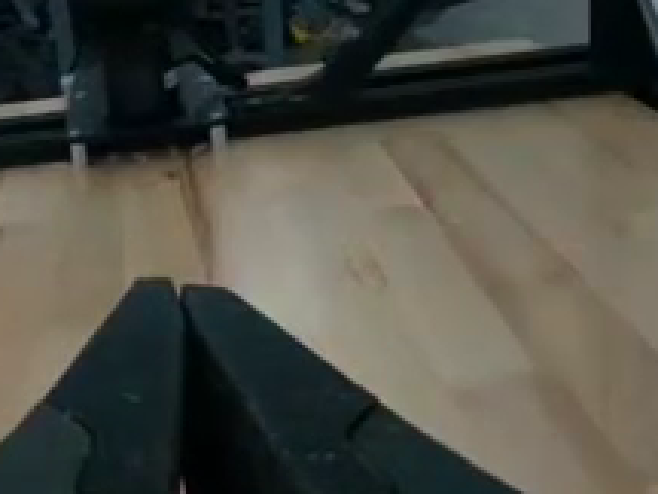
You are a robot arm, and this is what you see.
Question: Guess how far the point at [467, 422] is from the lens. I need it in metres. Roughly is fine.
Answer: 0.43

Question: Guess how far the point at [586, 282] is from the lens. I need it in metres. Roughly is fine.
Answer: 0.55

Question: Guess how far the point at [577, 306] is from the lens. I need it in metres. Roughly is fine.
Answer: 0.52

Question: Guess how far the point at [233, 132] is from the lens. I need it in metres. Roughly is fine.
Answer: 0.78

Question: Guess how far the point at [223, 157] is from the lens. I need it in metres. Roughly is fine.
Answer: 0.74

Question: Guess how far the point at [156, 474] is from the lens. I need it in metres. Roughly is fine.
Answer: 0.06

